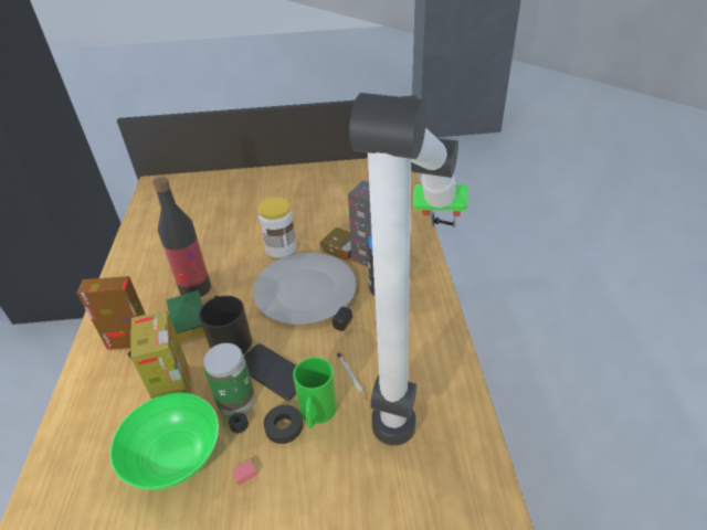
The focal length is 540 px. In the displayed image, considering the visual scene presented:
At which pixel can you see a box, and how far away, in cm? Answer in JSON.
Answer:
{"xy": [159, 354], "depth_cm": 93.7}

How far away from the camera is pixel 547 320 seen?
7.321 feet

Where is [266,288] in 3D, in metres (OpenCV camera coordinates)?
(-0.203, 0.056, 1.262)

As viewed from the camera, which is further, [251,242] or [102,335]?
[251,242]

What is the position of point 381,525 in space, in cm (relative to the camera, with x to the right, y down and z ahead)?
(4.5, 41.3, 85.5)

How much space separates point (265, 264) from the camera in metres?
1.343

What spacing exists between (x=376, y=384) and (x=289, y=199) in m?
0.791

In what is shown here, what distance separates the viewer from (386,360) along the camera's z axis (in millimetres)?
815

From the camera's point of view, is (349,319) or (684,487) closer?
(349,319)

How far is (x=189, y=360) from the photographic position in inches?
44.20

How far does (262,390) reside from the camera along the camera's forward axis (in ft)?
3.473

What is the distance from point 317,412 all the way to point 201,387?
0.847ft

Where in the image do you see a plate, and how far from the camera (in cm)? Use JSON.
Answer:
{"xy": [304, 288], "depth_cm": 126.5}

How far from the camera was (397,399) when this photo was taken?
2.908ft

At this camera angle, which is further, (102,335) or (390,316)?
(102,335)

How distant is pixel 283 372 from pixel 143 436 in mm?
279

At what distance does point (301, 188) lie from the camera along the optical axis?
1.597m

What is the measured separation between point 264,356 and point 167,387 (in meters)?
0.203

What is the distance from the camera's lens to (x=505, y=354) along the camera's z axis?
210.7 cm

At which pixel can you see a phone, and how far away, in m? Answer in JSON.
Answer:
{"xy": [272, 370], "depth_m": 1.084}
